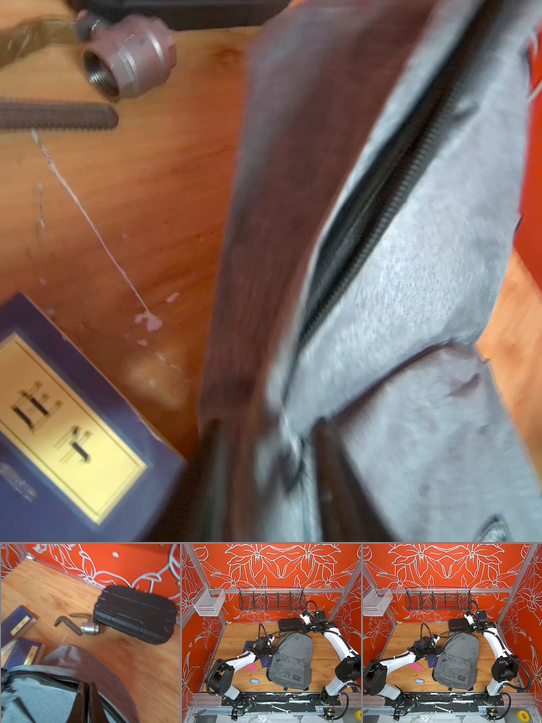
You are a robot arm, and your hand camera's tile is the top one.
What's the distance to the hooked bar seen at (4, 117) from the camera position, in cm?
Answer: 19.2 cm
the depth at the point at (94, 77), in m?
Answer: 0.226 m
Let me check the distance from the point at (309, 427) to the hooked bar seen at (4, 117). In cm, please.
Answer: 25.1 cm
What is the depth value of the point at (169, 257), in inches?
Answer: 8.9 in
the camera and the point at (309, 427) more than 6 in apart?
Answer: No
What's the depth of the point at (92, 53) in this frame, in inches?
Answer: 8.4 in
